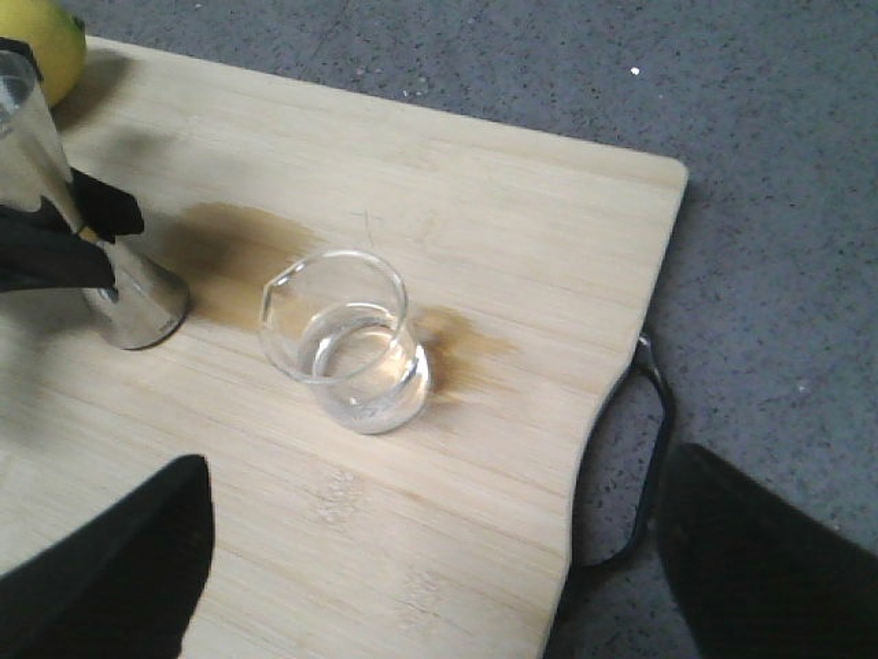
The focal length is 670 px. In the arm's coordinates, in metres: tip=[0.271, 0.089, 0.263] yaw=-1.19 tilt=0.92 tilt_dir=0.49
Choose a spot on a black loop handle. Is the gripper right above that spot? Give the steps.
Black loop handle: at (645, 452)
Going straight down, the gripper lands at: (506, 606)
Gap right in the picture ≈ 0.056 m
Gap up in the picture ≈ 0.053 m
Picture right, in the arm's axes = (cos(yaw), sin(yaw)) = (cos(-1.19), sin(-1.19)) = (0.372, -0.928)
Picture up, in the arm's axes = (-sin(yaw), cos(yaw)) = (0.928, 0.372)
Move = gap right * picture right + gap up * picture up = 0.056 * (0.372, -0.928) + 0.053 * (0.928, 0.372) = (0.070, -0.032) m
Goal = tip + move = (0.271, 0.089) + (0.070, -0.032) = (0.341, 0.057) m
Distance to move = sqrt(0.070^2 + (-0.032)^2) = 0.077 m
Lined up (within 0.02 m)? 0.077 >= 0.02, so no
